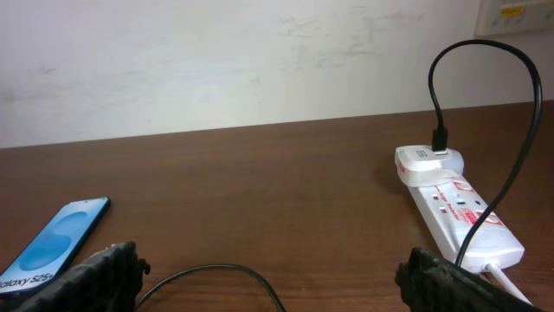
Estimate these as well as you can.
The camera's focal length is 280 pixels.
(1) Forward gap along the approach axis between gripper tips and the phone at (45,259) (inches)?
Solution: 7.1
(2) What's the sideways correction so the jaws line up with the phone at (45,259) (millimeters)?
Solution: left by 279
